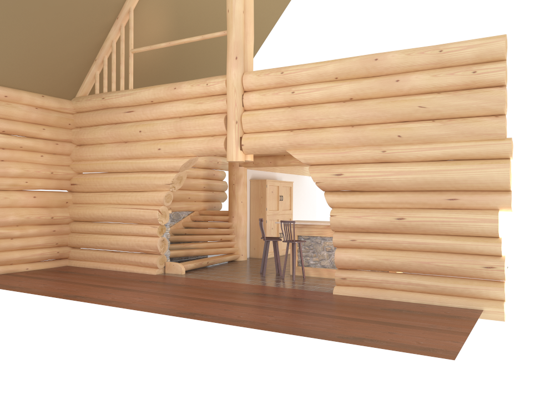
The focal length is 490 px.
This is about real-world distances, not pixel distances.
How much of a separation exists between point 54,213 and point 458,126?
32.2ft

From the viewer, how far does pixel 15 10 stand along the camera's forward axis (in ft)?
34.3

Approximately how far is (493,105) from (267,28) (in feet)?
34.3

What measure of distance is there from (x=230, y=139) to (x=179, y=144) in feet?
4.75

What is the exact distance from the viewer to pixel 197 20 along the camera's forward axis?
14.3 meters

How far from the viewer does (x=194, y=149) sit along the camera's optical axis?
11.0 metres

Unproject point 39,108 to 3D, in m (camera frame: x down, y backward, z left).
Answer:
(-2.35, -12.24, 5.75)

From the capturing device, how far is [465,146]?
828cm

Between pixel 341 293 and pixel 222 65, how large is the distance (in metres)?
10.0

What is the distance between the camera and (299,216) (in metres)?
18.3

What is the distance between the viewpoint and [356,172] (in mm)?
9125

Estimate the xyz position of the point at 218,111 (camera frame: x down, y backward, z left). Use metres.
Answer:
(-2.00, -10.87, 1.13)

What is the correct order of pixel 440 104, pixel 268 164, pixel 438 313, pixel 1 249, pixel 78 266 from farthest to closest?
pixel 268 164 > pixel 78 266 > pixel 1 249 > pixel 440 104 > pixel 438 313

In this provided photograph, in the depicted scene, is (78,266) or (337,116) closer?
(337,116)

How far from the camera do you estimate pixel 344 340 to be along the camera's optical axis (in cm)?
622

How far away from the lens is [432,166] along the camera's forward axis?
335 inches

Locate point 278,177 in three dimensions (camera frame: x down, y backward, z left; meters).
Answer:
(-0.86, -16.82, -0.28)

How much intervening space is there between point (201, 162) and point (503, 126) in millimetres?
9034

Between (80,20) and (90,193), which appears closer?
(80,20)

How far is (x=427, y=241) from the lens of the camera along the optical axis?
8561 mm

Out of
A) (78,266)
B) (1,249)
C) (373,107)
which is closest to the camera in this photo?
(373,107)

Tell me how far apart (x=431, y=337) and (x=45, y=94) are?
10780mm

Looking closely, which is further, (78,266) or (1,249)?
(78,266)
